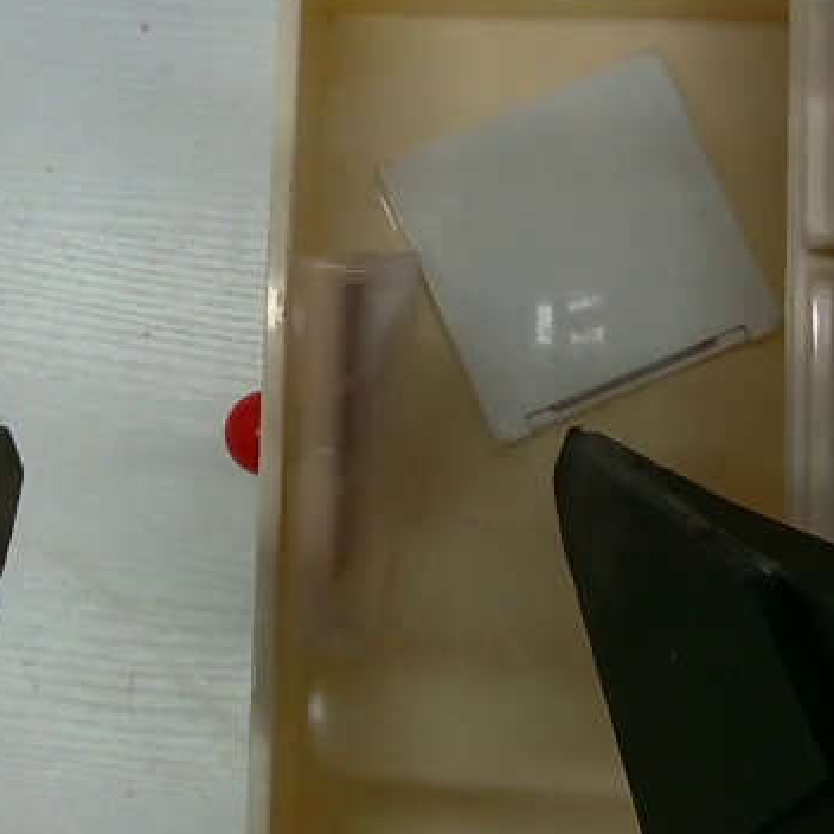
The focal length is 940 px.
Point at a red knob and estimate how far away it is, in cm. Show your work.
Pixel: (238, 441)
Endpoints: (242, 399), (242, 467)
Apparent size = 467 - 399 = 68 px
True size: about 1.5 cm
Depth = focal length * true size / apparent size = 940 * 1.5 / 68 = 20.7 cm
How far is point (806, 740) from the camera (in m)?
0.077
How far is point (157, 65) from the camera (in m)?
0.251
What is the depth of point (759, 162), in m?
0.230
